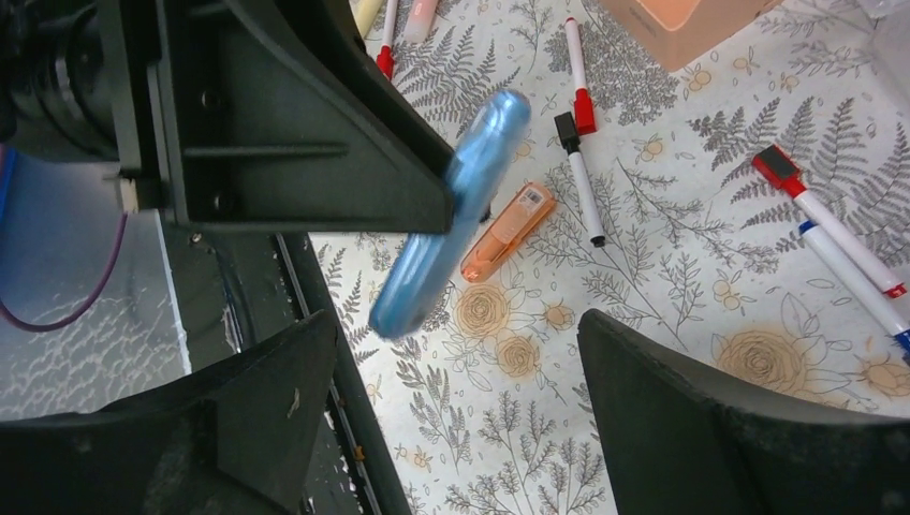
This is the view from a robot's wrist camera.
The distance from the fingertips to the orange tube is 7.4 inches.
